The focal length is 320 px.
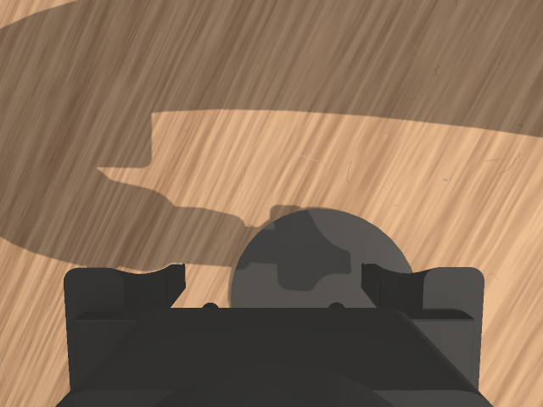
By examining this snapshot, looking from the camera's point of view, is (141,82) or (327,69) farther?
(141,82)

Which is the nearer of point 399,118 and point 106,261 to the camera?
point 399,118

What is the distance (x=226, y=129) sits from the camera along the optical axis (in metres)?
0.187

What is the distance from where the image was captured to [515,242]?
0.157 m

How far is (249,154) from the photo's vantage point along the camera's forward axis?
0.184 m

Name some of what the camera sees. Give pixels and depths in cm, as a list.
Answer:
- coaster (312,261): 17.2 cm

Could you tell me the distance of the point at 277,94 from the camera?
181 mm

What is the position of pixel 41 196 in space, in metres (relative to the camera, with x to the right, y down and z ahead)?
(-0.151, -0.005, 0.211)

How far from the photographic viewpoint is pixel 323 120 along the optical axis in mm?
176

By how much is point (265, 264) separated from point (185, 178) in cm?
7.0

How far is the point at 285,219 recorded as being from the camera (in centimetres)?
17.5

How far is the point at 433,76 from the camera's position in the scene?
0.544ft

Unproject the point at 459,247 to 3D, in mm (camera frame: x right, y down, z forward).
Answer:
(94, 22, 162)

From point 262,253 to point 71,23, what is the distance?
0.636ft

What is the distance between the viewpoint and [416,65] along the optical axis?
16.7cm

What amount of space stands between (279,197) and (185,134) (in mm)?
68

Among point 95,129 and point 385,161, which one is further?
point 95,129

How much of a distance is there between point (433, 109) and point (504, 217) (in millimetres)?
64
